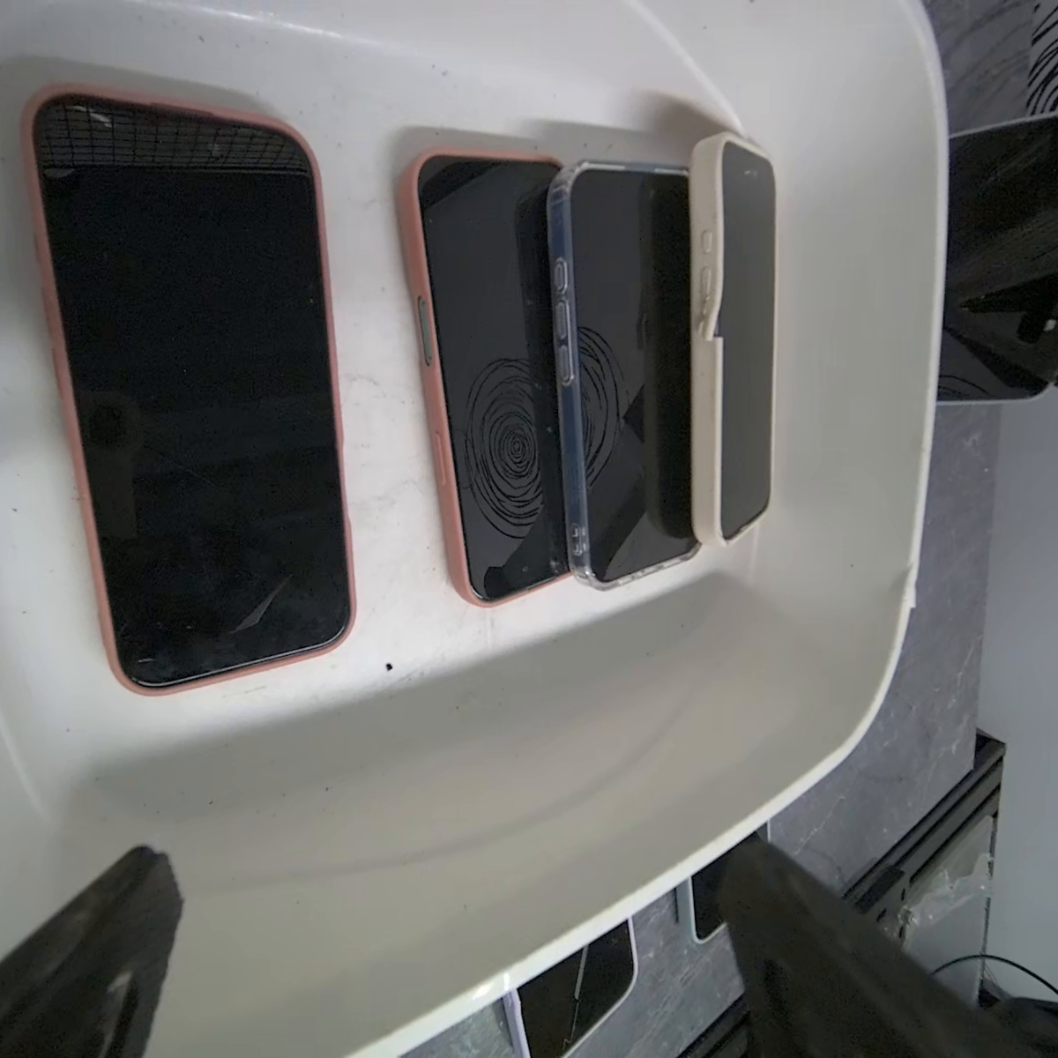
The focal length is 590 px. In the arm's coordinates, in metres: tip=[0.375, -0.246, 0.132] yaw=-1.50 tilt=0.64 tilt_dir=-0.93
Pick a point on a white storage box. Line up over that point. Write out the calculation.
White storage box: pixel (415, 806)
Spot straight below the gripper: (265, 661)
Error right in the picture ≈ 0.048 m
Error up in the picture ≈ -0.058 m
Picture right, in the arm's axes = (cos(yaw), sin(yaw)) = (cos(-1.50), sin(-1.50)) = (0.071, -0.997)
Picture up, in the arm's axes = (-sin(yaw), cos(yaw)) = (0.997, 0.071)
Move = error right · picture right + error up · picture up = 0.048 · (0.071, -0.997) + (-0.058) · (0.997, 0.071) = (-0.054, -0.052) m
Goal = tip + move = (0.375, -0.246) + (-0.054, -0.052) = (0.321, -0.298) m
Distance to move = √((-0.054)² + (-0.052)²) = 0.075 m
Lined up before the move (within 0.02 m)? 0.075 ≥ 0.02, so no
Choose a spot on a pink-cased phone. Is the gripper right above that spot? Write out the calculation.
Pink-cased phone: pixel (51, 93)
Spot straight below the gripper: (265, 661)
Error right in the picture ≈ -0.045 m
Error up in the picture ≈ 0.143 m
Picture right, in the arm's axes = (cos(yaw), sin(yaw)) = (cos(-1.50), sin(-1.50)) = (0.071, -0.997)
Picture up, in the arm's axes = (-sin(yaw), cos(yaw)) = (0.997, 0.071)
Move = error right · picture right + error up · picture up = -0.045 · (0.071, -0.997) + 0.143 · (0.997, 0.071) = (0.139, 0.055) m
Goal = tip + move = (0.375, -0.246) + (0.139, 0.055) = (0.514, -0.191) m
Distance to move = √(0.139² + 0.055²) = 0.149 m
Lined up (within 0.02 m)? 0.149 ≥ 0.02, so no
